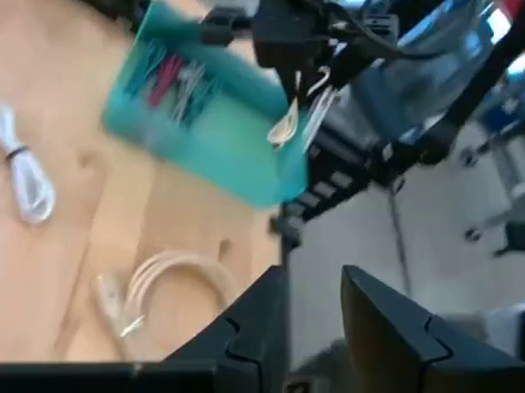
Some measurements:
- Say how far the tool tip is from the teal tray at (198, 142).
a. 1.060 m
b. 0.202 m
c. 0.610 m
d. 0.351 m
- d
